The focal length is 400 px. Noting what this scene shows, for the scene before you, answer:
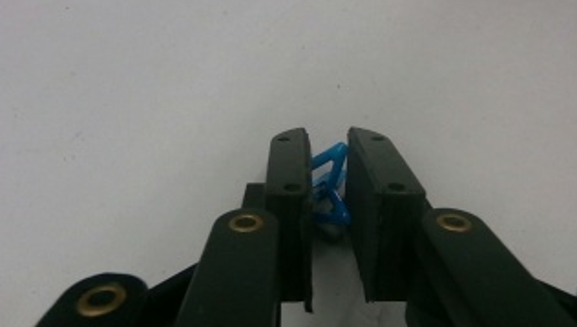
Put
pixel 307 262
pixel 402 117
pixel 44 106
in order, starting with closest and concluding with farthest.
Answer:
pixel 307 262
pixel 402 117
pixel 44 106

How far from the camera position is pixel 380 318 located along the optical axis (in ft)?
0.315

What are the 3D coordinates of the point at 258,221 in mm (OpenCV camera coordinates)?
(-5, 10, 71)

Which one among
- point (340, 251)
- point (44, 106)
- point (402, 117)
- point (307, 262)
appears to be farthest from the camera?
point (44, 106)

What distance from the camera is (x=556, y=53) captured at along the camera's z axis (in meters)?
0.126

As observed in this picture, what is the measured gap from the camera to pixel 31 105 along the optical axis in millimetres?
149

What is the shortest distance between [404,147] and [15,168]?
0.128m

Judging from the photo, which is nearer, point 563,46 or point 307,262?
point 307,262

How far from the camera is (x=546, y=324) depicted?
0.158ft

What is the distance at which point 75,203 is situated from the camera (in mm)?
126

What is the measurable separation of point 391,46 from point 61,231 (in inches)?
4.81

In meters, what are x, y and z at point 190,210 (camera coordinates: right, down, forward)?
(-0.029, 0.014, 0.118)

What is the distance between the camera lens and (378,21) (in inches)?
5.62

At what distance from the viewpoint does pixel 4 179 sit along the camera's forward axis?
13.5cm

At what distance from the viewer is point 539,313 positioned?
0.050 metres

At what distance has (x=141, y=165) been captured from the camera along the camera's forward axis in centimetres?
12.9

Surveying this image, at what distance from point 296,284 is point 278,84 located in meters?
0.077

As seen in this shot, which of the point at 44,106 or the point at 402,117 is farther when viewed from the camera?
the point at 44,106

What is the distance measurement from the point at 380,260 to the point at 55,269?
0.095 metres

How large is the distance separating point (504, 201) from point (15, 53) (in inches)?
7.34

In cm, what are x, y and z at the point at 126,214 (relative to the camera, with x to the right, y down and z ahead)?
(-4.9, 1.6, 12.1)

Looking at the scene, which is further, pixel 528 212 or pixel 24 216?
pixel 24 216
